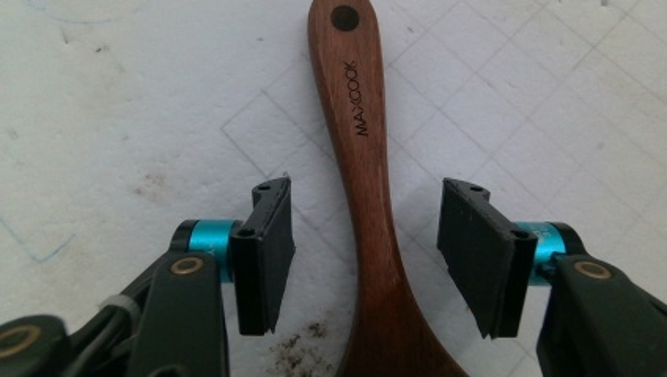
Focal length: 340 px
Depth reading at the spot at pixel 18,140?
about 11.6 cm
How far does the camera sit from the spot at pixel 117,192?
about 11.3 cm
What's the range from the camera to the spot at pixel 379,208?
about 8.8 cm
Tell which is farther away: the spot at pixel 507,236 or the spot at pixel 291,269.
the spot at pixel 291,269
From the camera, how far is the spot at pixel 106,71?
about 12.2 cm
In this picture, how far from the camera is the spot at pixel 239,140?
about 11.7 cm
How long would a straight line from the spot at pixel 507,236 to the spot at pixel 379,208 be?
about 3.2 cm
